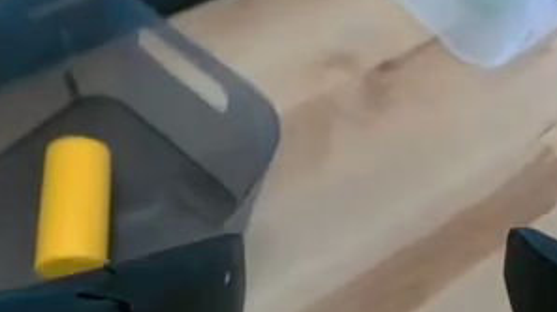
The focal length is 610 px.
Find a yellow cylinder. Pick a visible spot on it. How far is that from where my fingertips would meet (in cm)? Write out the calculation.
Where the fingertips would meet: at (376, 259), depth ≈ 11.0 cm
Yellow cylinder: at (72, 205), depth ≈ 27.2 cm
Ahead = object depth - fingertip depth = 27.2 - 11.0 = 16.2 cm
Right of the fingertips ≈ -12.1 cm
Down from the fingertips ≈ 0.5 cm
Straight-line distance = √(ahead² + right² + down²) = √(16.2² + (-12.1)² + 0.5²) = 20.2 cm
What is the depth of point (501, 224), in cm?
33.6
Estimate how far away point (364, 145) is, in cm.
34.9
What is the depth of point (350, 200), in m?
0.330
